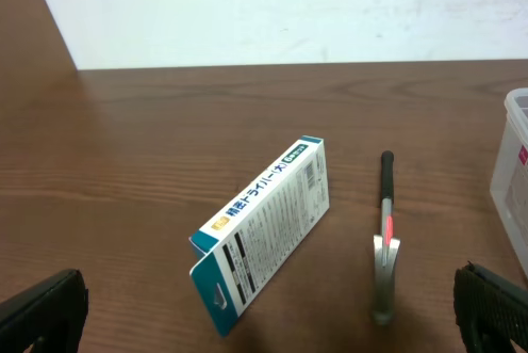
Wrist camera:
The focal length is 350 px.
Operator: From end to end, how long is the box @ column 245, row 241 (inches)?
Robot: 5.7 in
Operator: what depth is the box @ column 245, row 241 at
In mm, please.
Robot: 230 mm
